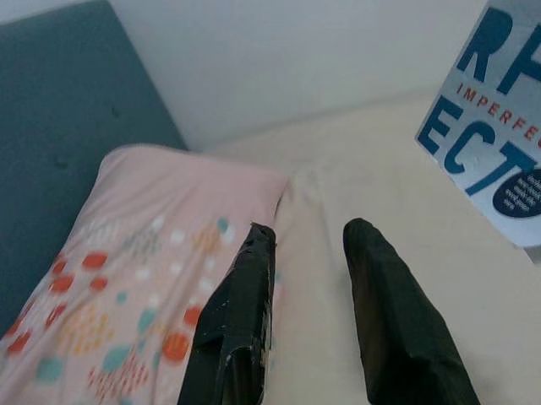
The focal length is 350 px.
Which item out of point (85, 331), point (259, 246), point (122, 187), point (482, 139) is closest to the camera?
point (259, 246)

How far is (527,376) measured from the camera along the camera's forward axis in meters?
0.357

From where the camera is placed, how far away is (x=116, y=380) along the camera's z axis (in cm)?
34.6

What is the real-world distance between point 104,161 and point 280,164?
1.246 feet

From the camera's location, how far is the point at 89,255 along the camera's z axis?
0.454 m

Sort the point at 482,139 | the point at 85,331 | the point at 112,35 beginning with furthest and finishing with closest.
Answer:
the point at 112,35, the point at 85,331, the point at 482,139

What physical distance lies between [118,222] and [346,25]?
2.199 feet

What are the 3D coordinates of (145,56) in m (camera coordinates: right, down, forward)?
(-0.320, -0.369, 0.868)

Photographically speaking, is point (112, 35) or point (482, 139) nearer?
point (482, 139)

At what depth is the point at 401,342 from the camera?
63 mm

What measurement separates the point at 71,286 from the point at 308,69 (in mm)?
706

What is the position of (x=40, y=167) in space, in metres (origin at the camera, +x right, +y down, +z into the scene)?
(-0.363, -0.055, 0.537)

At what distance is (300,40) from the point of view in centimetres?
82.8

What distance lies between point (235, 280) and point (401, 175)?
0.649m

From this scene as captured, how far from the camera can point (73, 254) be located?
457mm

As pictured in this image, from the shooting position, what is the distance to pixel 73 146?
0.607 metres

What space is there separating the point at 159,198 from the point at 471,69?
1.469 feet

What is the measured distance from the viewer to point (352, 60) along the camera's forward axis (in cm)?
84.4

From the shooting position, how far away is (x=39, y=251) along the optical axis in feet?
1.653

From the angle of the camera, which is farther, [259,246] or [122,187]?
[122,187]

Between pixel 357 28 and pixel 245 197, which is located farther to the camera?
pixel 357 28

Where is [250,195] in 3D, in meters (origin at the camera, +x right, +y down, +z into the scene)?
(-0.039, -0.013, 0.612)

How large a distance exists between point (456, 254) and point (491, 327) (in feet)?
0.385
